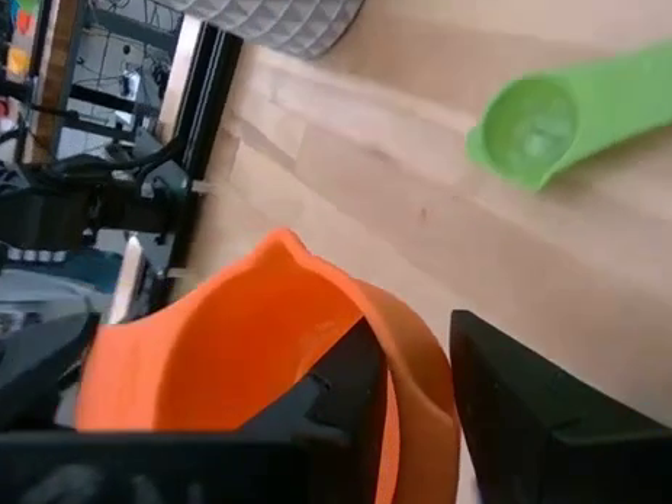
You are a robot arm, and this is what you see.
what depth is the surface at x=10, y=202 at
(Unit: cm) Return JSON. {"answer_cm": 44.4}
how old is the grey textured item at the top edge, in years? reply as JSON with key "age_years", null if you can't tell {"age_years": null}
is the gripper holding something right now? Yes, it's gripping an orange container.
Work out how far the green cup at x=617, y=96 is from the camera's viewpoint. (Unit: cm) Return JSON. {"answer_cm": 18.2}
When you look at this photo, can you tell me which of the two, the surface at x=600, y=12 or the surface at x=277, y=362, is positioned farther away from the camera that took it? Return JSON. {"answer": "surface at x=600, y=12"}
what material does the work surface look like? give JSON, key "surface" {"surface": "wood"}
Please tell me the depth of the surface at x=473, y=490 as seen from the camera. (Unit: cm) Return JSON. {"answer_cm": 24.3}
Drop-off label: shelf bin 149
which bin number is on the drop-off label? The label says bin 149.
